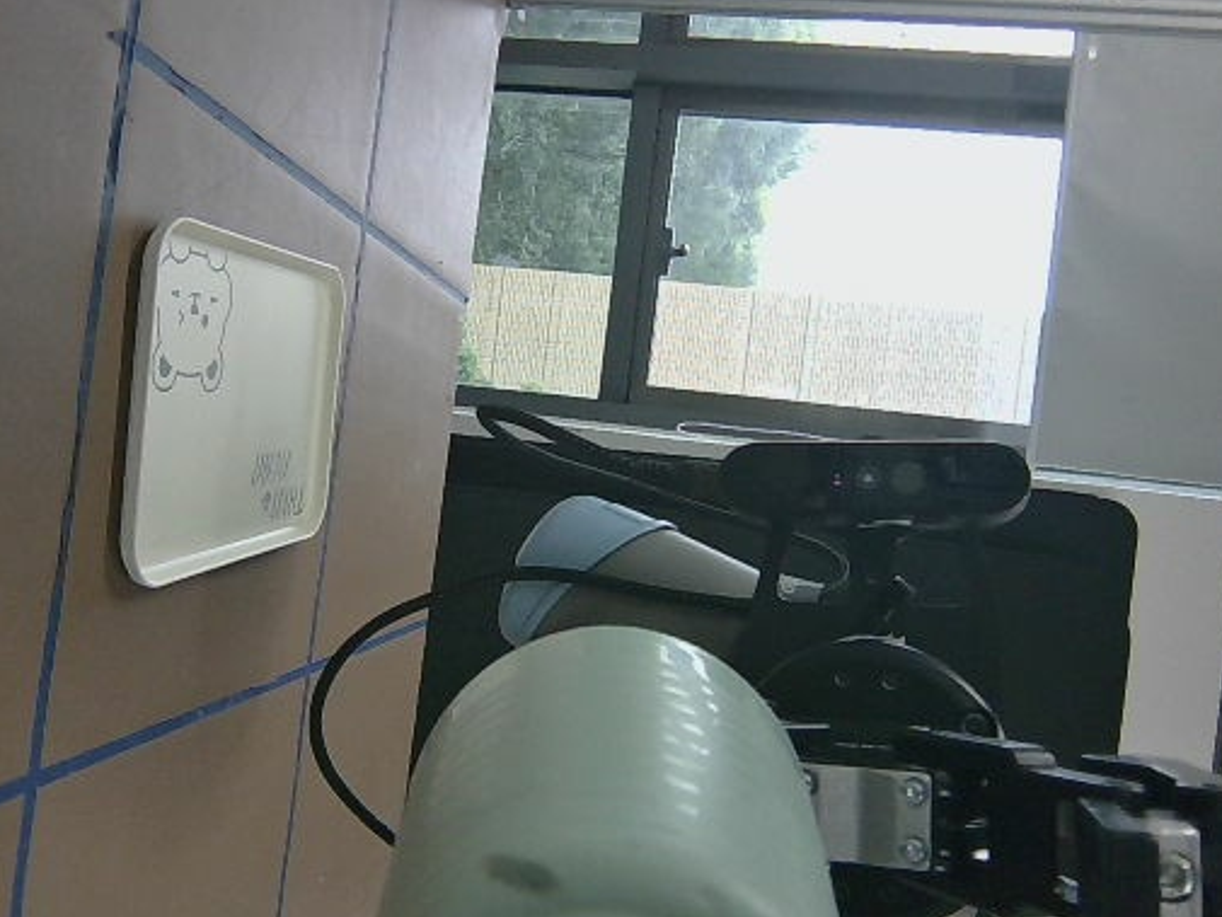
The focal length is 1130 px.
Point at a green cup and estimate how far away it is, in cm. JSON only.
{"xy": [606, 848], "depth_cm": 12.2}
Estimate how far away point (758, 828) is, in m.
0.136
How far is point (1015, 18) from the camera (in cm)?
125.3
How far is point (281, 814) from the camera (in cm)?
96.0
